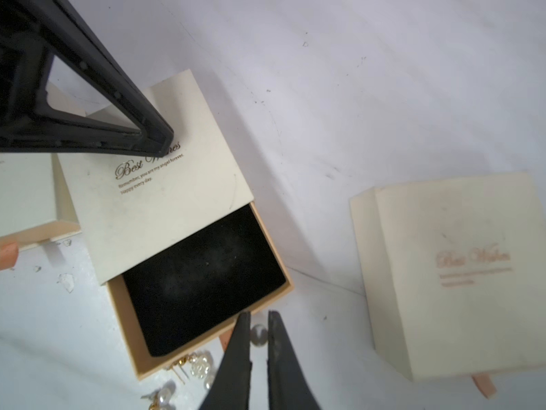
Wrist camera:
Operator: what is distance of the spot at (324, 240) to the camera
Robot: Maybe 6.4 in.
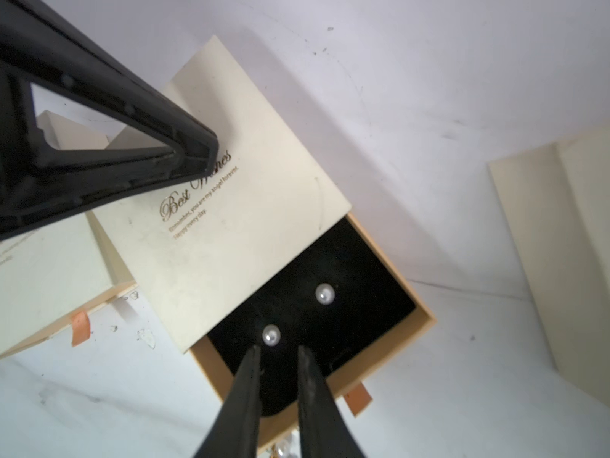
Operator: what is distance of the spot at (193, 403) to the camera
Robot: Maybe 5.6 in.
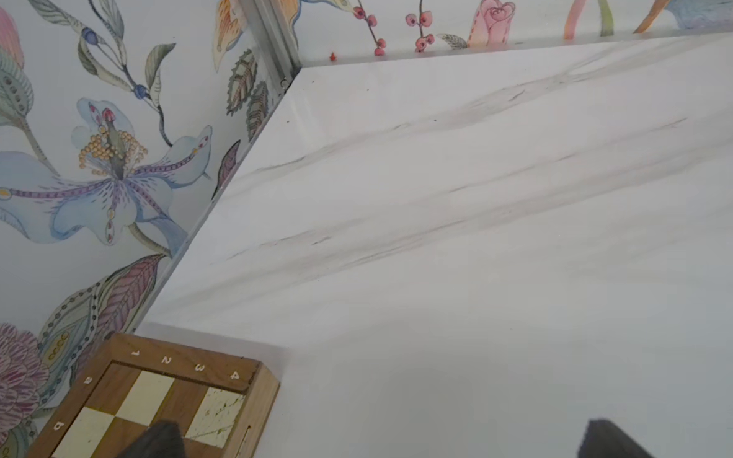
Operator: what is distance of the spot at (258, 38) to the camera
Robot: Maybe 20.9 in.
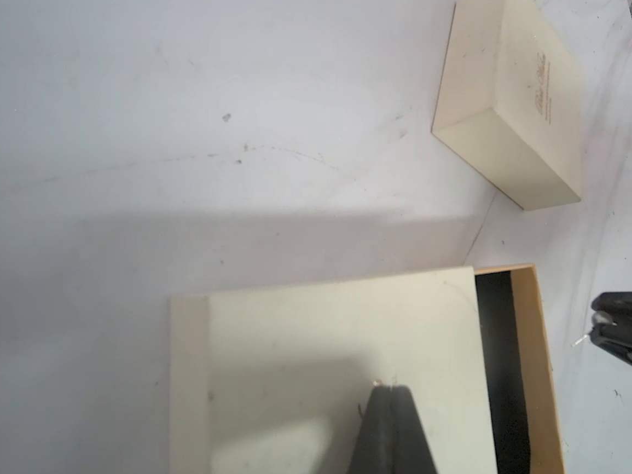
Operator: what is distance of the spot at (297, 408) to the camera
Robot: Maybe 3.3 in.
